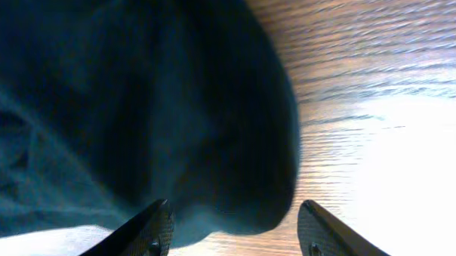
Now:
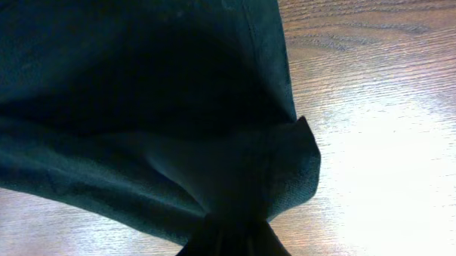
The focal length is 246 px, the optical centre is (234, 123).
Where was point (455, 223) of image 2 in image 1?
out of view
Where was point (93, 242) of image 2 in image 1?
out of view
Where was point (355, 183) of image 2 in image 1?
out of view
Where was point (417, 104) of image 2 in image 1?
out of view
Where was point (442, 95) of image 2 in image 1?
out of view
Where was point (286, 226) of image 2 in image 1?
out of view
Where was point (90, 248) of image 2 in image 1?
out of view
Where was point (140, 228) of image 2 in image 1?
out of view
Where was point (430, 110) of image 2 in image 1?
out of view
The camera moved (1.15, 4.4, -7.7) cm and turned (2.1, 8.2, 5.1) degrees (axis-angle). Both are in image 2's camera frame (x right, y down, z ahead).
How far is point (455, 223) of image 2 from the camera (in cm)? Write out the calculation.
Same point in image 1: out of view, so can't triangulate
Depth ≈ 21.7 cm
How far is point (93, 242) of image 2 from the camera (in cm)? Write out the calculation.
Same point in image 1: out of view, so can't triangulate
Depth ≈ 27.3 cm
